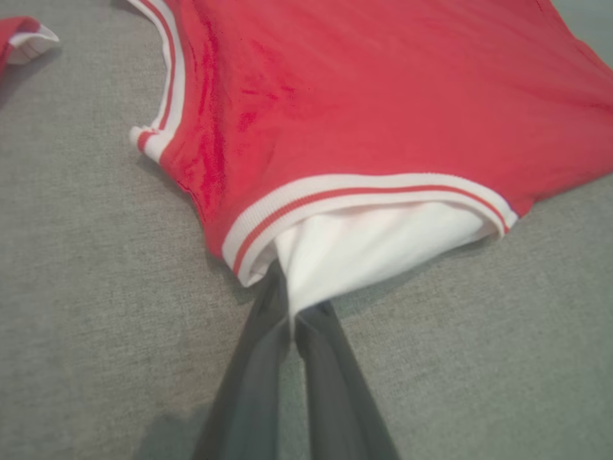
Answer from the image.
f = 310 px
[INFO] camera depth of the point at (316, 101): 172 mm
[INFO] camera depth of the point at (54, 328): 99 mm
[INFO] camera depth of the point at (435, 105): 195 mm
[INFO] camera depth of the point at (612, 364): 154 mm
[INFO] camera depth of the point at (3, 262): 105 mm
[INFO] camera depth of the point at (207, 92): 161 mm
